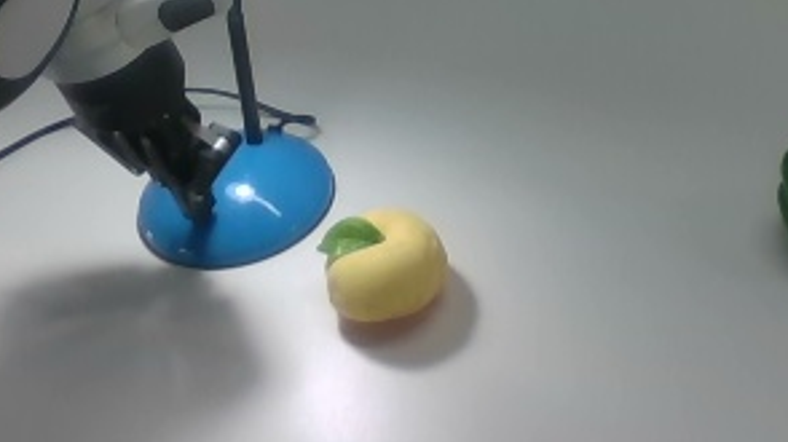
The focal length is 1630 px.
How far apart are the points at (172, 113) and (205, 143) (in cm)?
2.9
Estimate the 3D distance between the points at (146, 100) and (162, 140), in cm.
5.1
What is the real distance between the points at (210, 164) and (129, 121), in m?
0.06
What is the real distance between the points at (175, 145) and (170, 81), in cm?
5.1
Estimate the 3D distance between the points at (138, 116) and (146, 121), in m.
0.007
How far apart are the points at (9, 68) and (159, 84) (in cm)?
15.7
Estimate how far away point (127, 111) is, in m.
0.98
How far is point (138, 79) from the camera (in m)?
0.97
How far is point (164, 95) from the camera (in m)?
0.99
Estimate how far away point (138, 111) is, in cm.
98.0
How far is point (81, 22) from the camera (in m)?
0.92
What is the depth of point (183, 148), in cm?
102.2
